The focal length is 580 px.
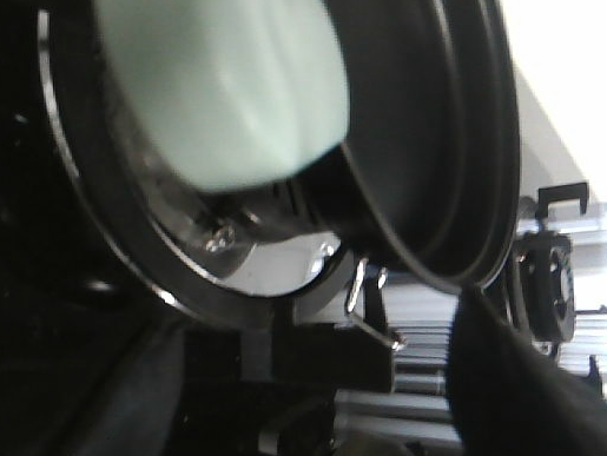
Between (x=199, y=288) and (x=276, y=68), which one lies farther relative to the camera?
(x=199, y=288)

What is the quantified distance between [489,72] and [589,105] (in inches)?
24.05

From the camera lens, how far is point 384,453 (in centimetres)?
30.2

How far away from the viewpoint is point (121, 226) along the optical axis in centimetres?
17.3

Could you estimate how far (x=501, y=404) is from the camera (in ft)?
0.30

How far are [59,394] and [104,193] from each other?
0.313ft

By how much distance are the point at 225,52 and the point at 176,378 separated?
0.06 meters

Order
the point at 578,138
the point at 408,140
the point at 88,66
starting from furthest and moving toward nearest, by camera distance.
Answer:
the point at 578,138
the point at 408,140
the point at 88,66

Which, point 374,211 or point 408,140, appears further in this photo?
point 408,140

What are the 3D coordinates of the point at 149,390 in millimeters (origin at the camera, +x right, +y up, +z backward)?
(-25, -27, -97)

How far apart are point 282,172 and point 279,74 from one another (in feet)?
0.06

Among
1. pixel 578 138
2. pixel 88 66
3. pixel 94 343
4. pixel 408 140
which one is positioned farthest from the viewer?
pixel 578 138

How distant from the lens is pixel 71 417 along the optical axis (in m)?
0.08

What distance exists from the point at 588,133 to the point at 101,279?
857mm

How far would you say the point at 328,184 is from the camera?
14.3 cm

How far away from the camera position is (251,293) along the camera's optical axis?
214 mm

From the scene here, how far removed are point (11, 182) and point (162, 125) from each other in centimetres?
7.7

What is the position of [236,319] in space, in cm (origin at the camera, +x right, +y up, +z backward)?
(-2.4, -3.3, -20.7)

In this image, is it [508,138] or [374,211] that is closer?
[374,211]

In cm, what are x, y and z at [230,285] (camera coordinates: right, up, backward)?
(-2.6, -2.0, -20.5)

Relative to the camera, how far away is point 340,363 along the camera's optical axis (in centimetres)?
19.7

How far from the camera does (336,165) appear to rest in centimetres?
13.7

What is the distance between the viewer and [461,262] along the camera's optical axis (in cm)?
21.3
